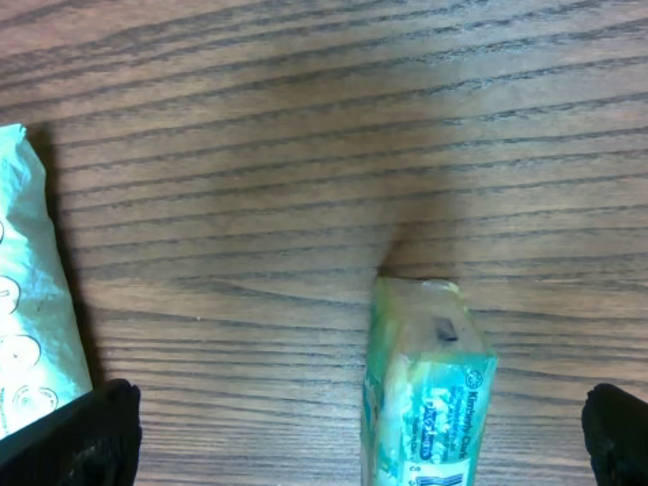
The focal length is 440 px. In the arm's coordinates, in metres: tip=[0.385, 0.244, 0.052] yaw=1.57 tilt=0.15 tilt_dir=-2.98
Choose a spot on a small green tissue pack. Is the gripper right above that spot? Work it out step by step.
Small green tissue pack: pixel (425, 395)
Going straight down, the gripper lands at: (372, 397)
Offset right in the image ~ 0.011 m
Offset up in the image ~ 0.004 m
Image right, in the arm's axes = (cos(yaw), sin(yaw)) = (cos(1.57), sin(1.57)) = (0.001, 1.000)
Image up, in the arm's axes = (-sin(yaw), cos(yaw)) = (-1.000, 0.001)
Move = offset right * image right + offset up * image up = 0.011 * (0.001, 1.000) + 0.004 * (-1.000, 0.001) = (-0.004, 0.011) m
Target = tip + move = (0.385, 0.244) + (-0.004, 0.011) = (0.381, 0.255) m
Distance to move = sqrt((-0.004)**2 + 0.011**2) = 0.012 m
Lined up (within 0.02 m)? 0.012 < 0.02, so yes
